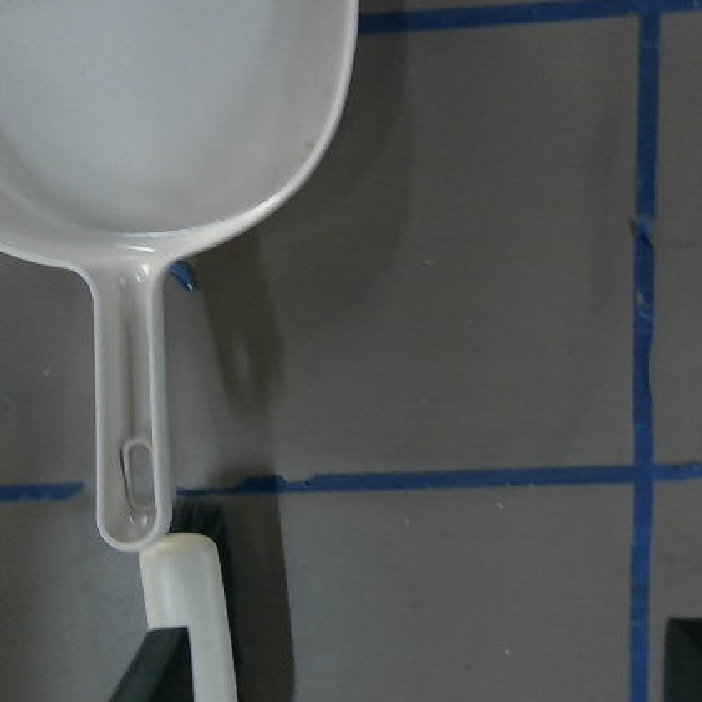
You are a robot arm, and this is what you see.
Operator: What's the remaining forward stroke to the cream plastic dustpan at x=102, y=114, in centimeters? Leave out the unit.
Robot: 25.8
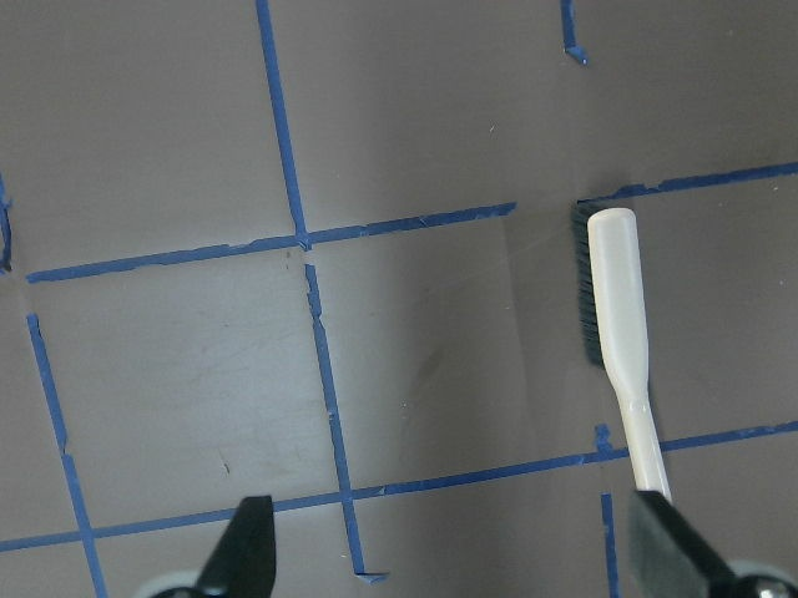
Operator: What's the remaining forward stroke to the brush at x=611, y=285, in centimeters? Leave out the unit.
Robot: 30.5
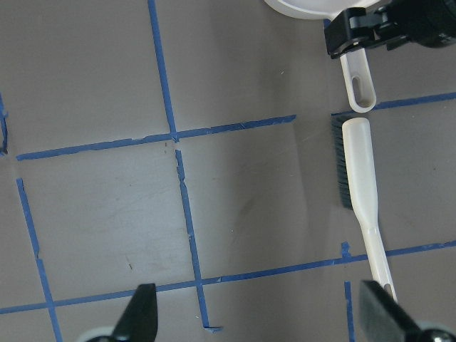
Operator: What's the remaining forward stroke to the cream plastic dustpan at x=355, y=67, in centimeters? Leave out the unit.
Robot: 29.0
